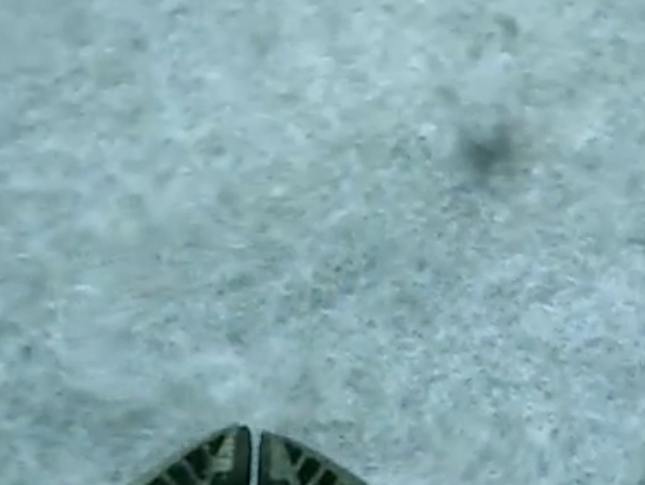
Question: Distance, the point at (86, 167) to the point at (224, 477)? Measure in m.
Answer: 0.094 metres

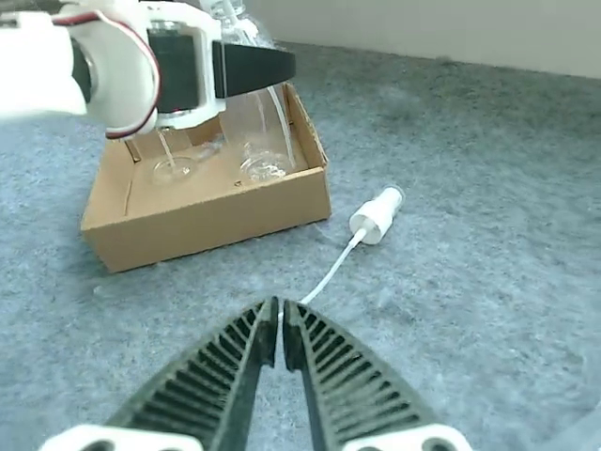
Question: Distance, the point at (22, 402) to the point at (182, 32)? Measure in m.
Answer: 0.202 metres

